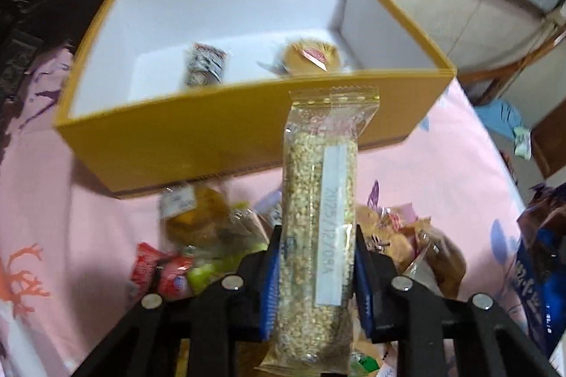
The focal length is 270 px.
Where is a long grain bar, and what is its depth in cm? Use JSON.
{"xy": [315, 201], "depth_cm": 10.6}
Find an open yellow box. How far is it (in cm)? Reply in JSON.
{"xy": [210, 147], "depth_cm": 19.7}
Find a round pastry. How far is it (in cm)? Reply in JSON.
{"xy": [311, 57], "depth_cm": 31.0}
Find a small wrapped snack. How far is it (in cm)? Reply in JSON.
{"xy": [205, 63], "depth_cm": 28.2}
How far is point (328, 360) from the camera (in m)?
0.084
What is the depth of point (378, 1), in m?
0.283
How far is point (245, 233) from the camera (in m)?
0.219
